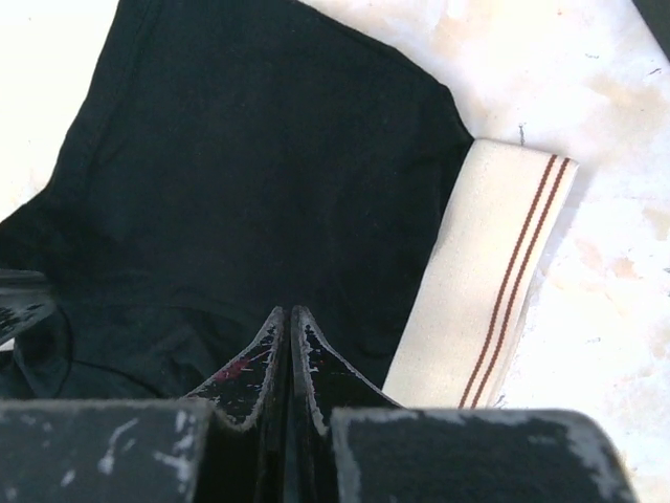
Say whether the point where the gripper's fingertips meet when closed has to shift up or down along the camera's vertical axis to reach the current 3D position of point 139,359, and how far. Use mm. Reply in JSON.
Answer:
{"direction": "down", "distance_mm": 27}

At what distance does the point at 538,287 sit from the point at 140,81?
7.11 inches

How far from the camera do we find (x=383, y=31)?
0.561 ft

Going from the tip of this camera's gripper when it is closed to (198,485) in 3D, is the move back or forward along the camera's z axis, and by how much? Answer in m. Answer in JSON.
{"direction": "back", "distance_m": 0.115}

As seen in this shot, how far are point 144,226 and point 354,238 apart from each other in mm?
93

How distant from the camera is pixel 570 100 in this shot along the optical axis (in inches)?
6.32

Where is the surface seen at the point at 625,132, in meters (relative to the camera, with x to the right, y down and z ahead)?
(0.098, -0.040, 0.158)

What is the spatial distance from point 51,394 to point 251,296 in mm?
114

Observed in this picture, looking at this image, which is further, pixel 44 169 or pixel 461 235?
pixel 44 169

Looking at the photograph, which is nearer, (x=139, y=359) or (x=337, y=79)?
(x=337, y=79)

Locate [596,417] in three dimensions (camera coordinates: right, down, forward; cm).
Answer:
(9.4, 6.0, 16.7)

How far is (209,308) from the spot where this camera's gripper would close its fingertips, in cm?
5.6

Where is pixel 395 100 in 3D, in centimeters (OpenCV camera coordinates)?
(2.2, -5.5, 16.7)

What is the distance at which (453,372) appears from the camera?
173 millimetres

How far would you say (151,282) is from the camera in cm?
19.4

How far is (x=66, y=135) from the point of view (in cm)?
20.0

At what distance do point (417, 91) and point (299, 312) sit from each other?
0.296 feet

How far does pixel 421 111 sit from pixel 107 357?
172 mm

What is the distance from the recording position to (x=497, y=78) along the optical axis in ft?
0.54

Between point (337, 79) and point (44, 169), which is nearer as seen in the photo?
point (337, 79)

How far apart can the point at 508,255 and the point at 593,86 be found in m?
0.06

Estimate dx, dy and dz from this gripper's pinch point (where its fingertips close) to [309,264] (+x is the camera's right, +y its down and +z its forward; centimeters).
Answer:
(0.4, -1.6, 3.1)

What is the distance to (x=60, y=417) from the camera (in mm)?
32

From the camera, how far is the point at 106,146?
0.20 meters

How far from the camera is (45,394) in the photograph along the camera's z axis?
0.674ft
